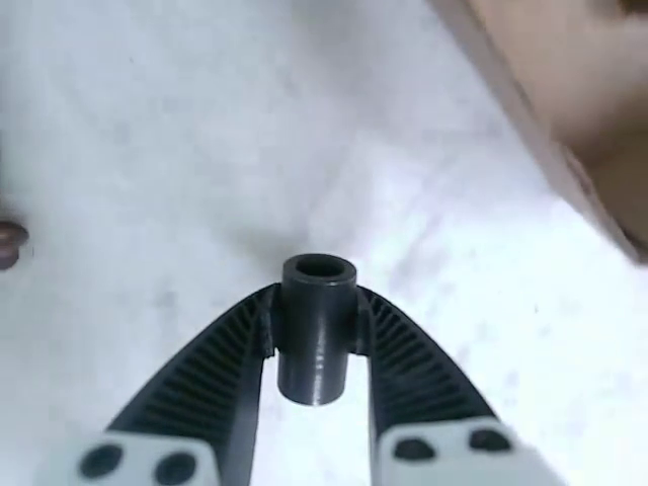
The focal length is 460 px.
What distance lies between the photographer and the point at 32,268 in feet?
0.52

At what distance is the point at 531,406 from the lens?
191 millimetres

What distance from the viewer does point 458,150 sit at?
0.14 meters

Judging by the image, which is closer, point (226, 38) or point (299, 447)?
point (226, 38)

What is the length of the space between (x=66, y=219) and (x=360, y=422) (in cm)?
13.4

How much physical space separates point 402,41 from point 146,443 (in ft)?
0.38

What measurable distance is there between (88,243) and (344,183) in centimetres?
8.9

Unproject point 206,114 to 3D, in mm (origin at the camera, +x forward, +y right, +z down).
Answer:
(136, -38, -38)

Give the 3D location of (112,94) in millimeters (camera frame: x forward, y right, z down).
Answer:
(133, -64, -43)

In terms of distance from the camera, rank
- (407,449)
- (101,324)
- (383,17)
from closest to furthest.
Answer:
1. (407,449)
2. (383,17)
3. (101,324)

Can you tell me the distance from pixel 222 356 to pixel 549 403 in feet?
0.49

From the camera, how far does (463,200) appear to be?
152mm

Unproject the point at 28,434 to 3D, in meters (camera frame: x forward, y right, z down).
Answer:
(0.193, -0.129, 0.081)

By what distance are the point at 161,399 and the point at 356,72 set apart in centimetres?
9.9

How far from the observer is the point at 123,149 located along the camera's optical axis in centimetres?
14.1

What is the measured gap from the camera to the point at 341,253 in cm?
15.9

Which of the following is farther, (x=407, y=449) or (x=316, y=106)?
(x=316, y=106)

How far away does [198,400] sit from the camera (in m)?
0.09

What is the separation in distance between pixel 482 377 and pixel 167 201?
0.450 feet

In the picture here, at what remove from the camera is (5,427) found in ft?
0.63

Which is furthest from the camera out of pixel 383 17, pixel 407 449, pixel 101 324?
pixel 101 324

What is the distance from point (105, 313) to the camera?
0.550 feet

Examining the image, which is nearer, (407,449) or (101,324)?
(407,449)
